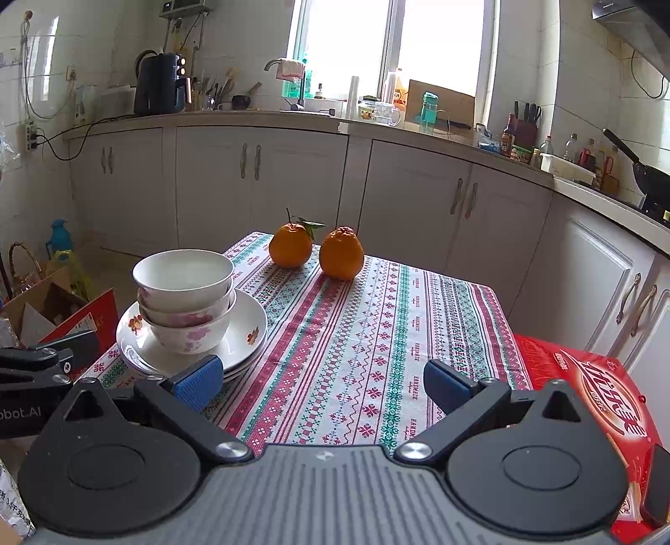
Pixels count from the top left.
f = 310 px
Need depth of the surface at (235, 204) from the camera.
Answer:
About 124 cm
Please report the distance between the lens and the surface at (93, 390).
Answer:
About 7 cm
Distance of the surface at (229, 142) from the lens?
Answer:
About 111 cm
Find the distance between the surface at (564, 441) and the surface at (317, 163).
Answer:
About 117 cm
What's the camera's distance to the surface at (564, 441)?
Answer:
About 4 cm
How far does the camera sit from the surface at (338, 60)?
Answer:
About 136 cm
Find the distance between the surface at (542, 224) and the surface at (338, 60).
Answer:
About 130 cm
